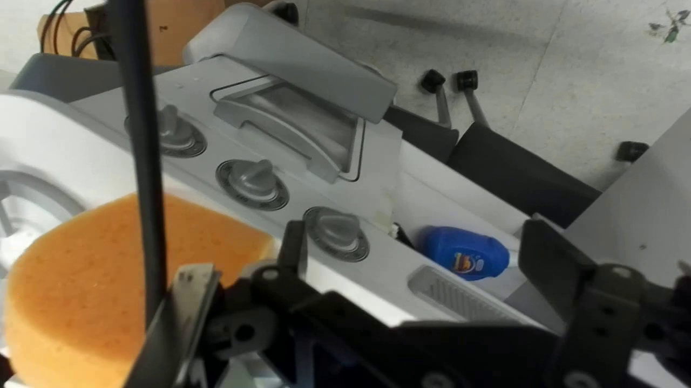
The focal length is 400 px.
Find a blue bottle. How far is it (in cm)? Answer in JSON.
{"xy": [459, 253], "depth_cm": 49.6}
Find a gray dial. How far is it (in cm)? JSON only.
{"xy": [338, 231], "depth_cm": 30.1}
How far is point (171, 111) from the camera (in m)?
0.300
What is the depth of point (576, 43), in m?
0.976
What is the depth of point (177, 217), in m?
0.248
